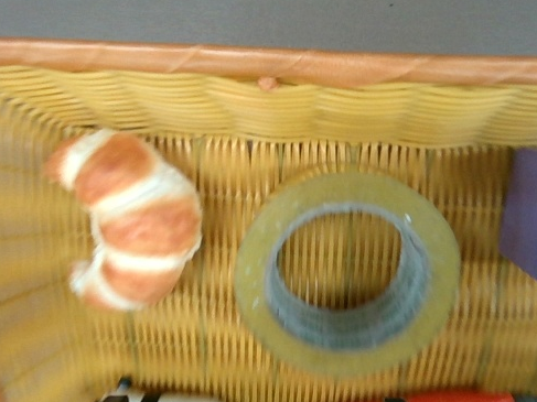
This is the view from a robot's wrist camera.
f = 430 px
Does the right side of the frame lie nearer to the basket at (439, 123) than the left side does?
Yes
Viewed in portrait after a clockwise quarter-turn, does the basket at (439, 123) lie toward the bottom or top?
Bottom
If the tape at (368, 338) were nudged away from the picture's centre line, which way would it travel, left or right?
Right
